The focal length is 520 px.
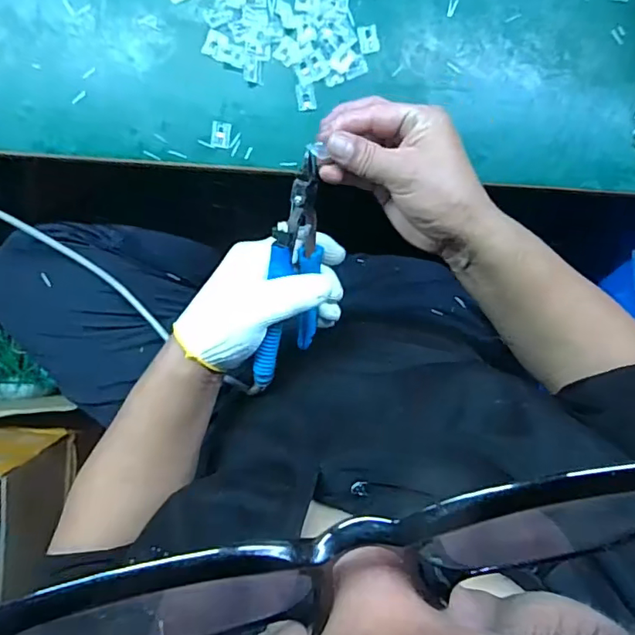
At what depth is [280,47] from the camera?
466 millimetres

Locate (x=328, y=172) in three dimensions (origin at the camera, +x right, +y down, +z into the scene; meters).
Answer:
(0.011, -0.108, 0.405)

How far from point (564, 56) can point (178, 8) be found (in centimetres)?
33.6

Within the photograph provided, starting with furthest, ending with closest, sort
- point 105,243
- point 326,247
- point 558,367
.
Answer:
point 105,243 > point 326,247 > point 558,367

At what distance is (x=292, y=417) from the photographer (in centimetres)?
40.0

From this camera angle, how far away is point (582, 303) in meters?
0.41

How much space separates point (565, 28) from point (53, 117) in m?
0.45

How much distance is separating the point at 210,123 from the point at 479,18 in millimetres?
252

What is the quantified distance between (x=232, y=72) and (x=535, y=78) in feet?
0.88

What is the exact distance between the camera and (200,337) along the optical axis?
1.385 ft

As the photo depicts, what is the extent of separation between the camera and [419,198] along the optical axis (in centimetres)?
37.2

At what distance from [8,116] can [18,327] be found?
207 millimetres

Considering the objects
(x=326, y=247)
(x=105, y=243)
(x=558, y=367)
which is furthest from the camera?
(x=105, y=243)

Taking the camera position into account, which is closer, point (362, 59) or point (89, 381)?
point (362, 59)

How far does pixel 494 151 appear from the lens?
0.47 metres

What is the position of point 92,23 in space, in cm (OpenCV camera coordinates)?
(-18.3, -24.1, 47.5)

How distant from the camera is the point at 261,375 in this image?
43.7 cm

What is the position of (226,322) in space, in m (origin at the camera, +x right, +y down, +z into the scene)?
(-0.070, 0.006, 0.423)

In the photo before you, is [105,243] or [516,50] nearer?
[516,50]

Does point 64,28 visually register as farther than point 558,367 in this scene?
Yes

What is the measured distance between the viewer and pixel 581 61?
46.6 cm

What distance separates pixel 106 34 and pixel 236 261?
0.724 ft

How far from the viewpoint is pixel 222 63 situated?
0.47 m
